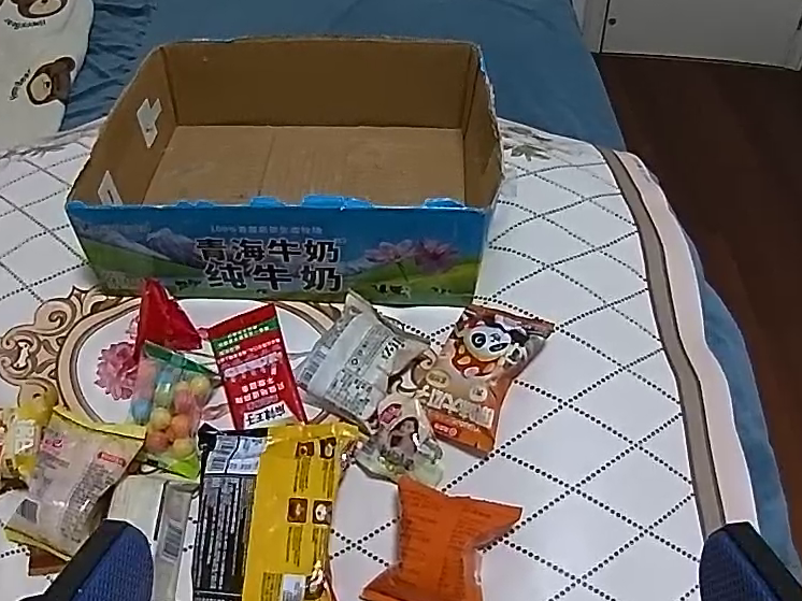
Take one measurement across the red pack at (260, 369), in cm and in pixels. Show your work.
Actual span ≈ 5.7 cm
Edge pixels: (221, 380), (290, 361)
Span in pixels = √((290 − 221)² + (380 − 361)²) = 72 px
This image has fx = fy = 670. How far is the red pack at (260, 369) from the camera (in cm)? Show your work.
Distance from the camera = focal length × actual span / span in pixels = 670 × 5.7 / 72 = 53.0 cm
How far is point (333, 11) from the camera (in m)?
1.445
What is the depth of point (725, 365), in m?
0.561
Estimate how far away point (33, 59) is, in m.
1.278
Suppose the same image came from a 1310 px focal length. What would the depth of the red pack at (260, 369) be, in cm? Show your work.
Distance from the camera = focal length × actual span / span in pixels = 1310 × 5.7 / 72 = 103.7 cm
